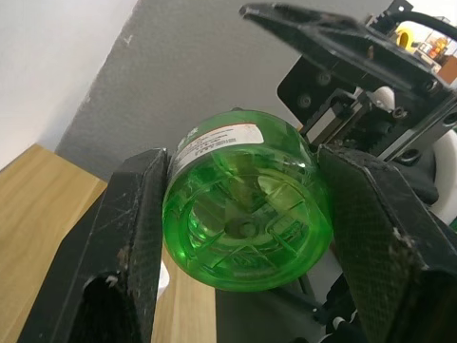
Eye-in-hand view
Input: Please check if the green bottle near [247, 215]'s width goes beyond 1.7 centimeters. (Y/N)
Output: Y
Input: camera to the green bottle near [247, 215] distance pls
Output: Around 4 inches
